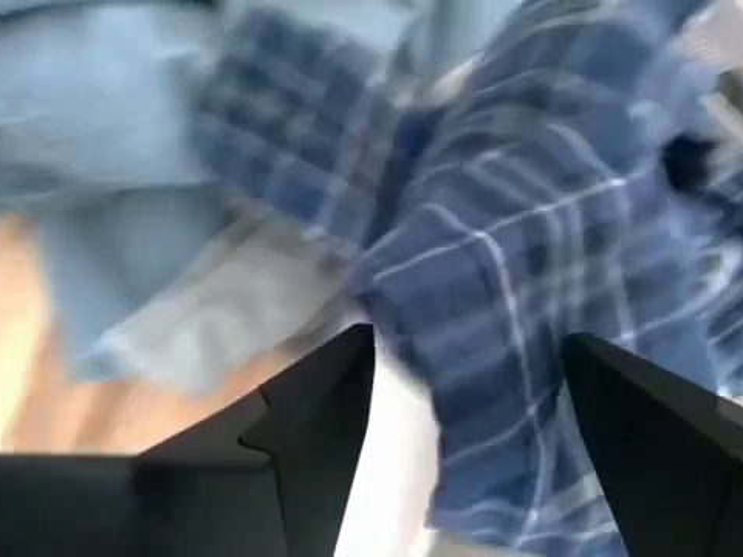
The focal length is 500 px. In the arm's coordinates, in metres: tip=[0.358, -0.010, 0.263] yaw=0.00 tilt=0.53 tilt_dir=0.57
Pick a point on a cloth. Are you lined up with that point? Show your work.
Cloth: at (510, 222)
Spot straight below the gripper: (466, 365)
Offset right in the image ~ 0.009 m
Offset up in the image ~ 0.031 m
Image right, in the arm's axes = (cos(yaw), sin(yaw)) = (cos(0.00), sin(0.00)) = (1.000, 0.000)
Image up, in the arm's axes = (-sin(yaw), cos(yaw)) = (0.000, 1.000)
Move = offset right * image right + offset up * image up = 0.009 * (1.000, 0.000) + 0.031 * (0.000, 1.000) = (0.009, 0.031) m
Goal = tip + move = (0.358, -0.010) + (0.009, 0.031) = (0.367, 0.021) m
Length of the move = sqrt(0.009**2 + 0.031**2) = 0.032 m
Lined up (within 0.02 m)? 0.032 >= 0.02, so no
